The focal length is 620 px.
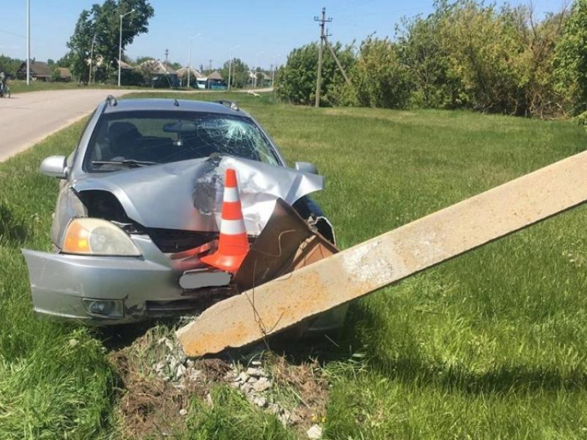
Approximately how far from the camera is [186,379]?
314 centimetres

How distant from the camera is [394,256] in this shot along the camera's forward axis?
8.68 feet

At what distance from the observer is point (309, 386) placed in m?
3.22

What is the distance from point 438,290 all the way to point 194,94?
175ft

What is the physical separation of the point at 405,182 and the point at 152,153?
621 centimetres

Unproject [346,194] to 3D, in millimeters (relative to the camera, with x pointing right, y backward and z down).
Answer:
(747, -8719, -357)

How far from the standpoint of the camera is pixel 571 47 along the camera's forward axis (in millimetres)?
13664

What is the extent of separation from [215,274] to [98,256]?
0.62m

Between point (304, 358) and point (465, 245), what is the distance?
1.31 meters

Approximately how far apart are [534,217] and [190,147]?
3.02m

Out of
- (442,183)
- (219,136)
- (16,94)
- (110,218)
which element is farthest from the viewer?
(16,94)

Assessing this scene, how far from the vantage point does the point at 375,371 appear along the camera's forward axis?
133 inches

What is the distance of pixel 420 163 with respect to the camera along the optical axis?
13477 mm

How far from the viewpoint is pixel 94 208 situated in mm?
3803

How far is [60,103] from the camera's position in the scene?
32219mm

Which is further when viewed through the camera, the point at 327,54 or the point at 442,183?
the point at 327,54

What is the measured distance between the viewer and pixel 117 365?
3.30 m

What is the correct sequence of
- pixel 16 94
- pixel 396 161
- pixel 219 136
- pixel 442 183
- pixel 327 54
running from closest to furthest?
pixel 219 136, pixel 442 183, pixel 396 161, pixel 16 94, pixel 327 54

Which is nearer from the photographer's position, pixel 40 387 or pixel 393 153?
pixel 40 387

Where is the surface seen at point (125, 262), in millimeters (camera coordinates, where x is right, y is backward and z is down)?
(-872, -3195, 220)

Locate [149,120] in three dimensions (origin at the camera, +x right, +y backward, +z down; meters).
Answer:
(-1.19, -5.09, -0.82)

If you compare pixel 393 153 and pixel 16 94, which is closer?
pixel 393 153

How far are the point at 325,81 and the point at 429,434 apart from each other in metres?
49.9
